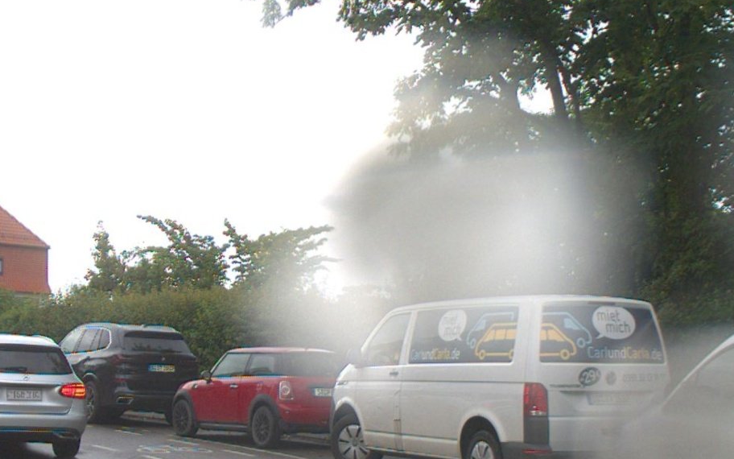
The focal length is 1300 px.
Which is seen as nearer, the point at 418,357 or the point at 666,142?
the point at 418,357

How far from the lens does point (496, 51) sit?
18.4 m

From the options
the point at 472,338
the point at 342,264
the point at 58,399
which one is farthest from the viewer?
the point at 342,264

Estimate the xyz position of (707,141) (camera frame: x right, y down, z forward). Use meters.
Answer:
(4.55, -1.11, 17.79)

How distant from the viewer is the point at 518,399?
500 inches

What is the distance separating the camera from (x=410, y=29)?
59.3 feet

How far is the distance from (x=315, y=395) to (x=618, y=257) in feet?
18.3

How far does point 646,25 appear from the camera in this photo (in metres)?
18.3

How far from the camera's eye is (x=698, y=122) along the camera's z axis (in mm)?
17904

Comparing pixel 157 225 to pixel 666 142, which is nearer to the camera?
pixel 666 142

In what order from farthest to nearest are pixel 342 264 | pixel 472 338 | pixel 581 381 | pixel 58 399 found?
pixel 342 264 → pixel 58 399 → pixel 472 338 → pixel 581 381

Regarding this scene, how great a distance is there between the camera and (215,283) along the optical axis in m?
36.2

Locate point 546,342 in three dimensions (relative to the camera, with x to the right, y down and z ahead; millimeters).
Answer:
(1731, 1050, 12649)

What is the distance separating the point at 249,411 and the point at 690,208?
269 inches

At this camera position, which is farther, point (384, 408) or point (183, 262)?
point (183, 262)

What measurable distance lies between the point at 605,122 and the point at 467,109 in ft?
9.05

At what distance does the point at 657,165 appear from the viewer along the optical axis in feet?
57.5

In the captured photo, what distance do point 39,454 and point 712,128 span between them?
962 cm

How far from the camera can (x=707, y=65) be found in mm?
16706

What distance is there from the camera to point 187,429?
20533mm

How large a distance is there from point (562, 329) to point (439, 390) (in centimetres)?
180

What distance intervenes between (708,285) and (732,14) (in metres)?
3.58

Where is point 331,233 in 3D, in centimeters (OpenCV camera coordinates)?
(-101, 10, 3709)
